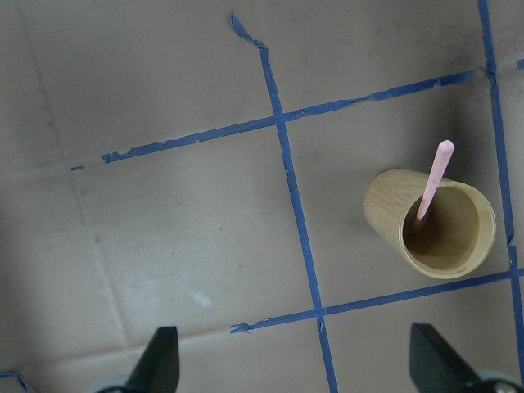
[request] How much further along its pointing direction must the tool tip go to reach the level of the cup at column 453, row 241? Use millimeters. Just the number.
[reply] 198
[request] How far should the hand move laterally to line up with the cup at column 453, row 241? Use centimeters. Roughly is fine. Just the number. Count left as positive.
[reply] -17
